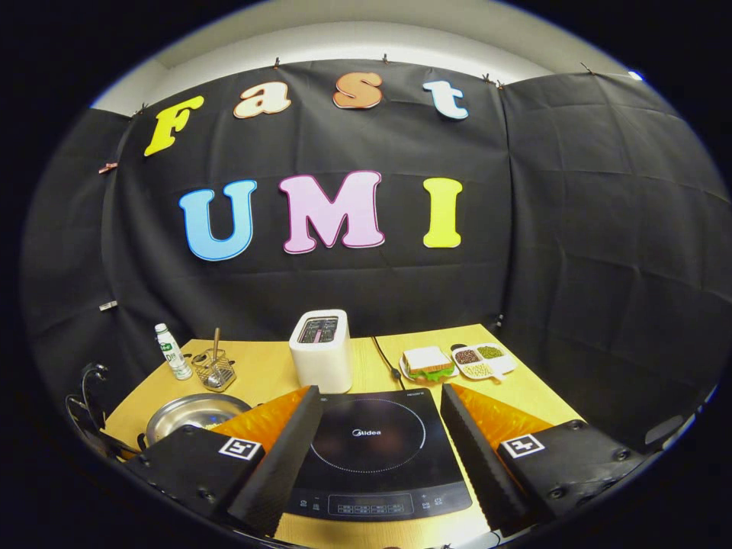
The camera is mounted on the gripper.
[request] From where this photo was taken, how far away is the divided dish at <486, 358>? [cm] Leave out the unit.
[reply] 58.7
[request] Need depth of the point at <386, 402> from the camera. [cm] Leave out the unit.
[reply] 43.1
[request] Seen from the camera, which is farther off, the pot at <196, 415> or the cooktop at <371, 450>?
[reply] pot
